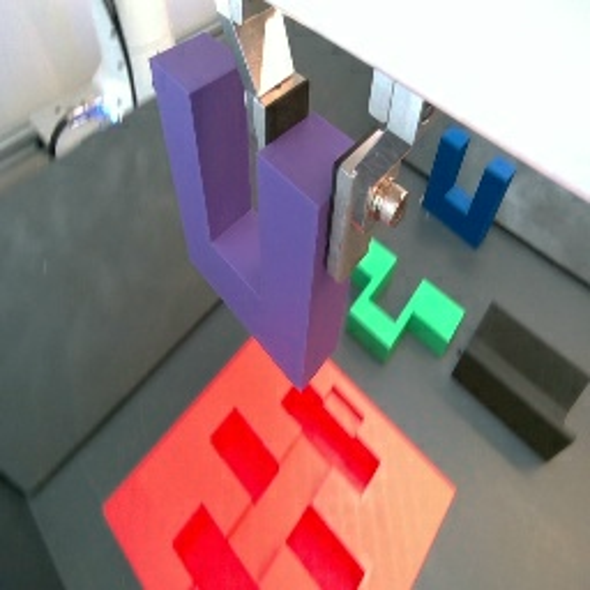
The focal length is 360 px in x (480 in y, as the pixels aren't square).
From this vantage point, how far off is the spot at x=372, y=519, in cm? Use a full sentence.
From the lens, the spot at x=372, y=519 is about 32 cm away.

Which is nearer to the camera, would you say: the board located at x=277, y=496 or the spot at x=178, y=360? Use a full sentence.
Looking at the board located at x=277, y=496 and the spot at x=178, y=360, the camera sits closer to the board located at x=277, y=496.

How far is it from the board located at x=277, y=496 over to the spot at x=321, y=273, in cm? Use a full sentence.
As the crow flies, the board located at x=277, y=496 to the spot at x=321, y=273 is 24 cm.

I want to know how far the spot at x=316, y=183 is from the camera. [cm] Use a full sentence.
The spot at x=316, y=183 appears at a camera distance of 13 cm.

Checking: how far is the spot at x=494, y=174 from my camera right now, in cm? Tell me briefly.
The spot at x=494, y=174 sits 48 cm from the camera.

